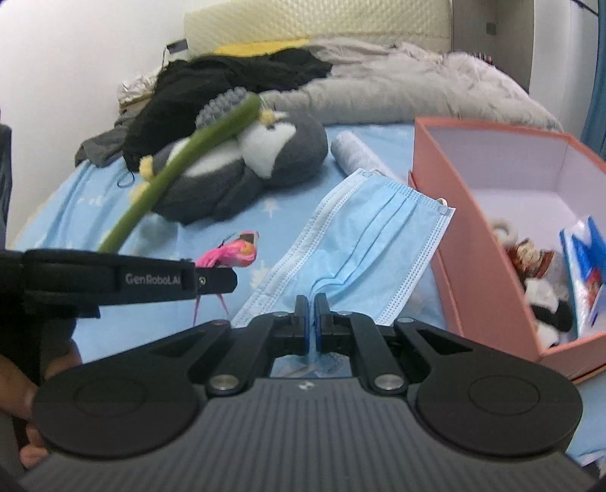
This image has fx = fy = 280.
### In this picture, how far from the camera is the surface at (112, 315)? (in centimeters) Number only.
28.6

### How far is the surface at (513, 70) from where the picture was taken? (in centimeters) Number only.
128.5

### In this image, which is closer: the surface at (334, 128) or the surface at (244, 105)?
surface at (244, 105)

### When you look at this picture and think about how far things are from the camera, which would you say is nearer, the surface at (364, 119) or the surface at (158, 20)?
surface at (364, 119)

